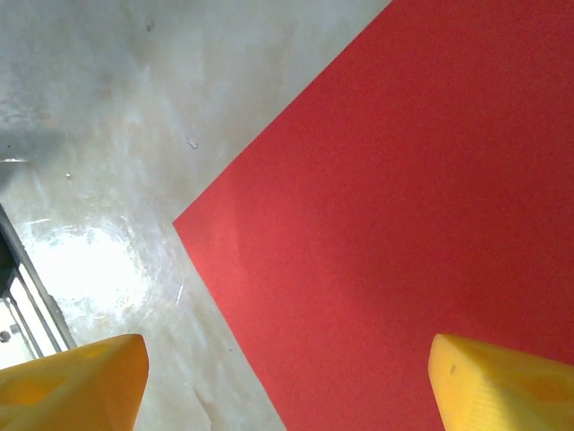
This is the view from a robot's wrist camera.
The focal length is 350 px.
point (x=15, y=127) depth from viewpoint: 23.9 cm
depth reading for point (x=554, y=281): 9.3 cm
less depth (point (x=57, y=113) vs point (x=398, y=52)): point (x=398, y=52)
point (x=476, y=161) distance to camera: 9.9 cm
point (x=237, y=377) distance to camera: 16.1 cm
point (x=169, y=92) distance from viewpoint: 15.8 cm
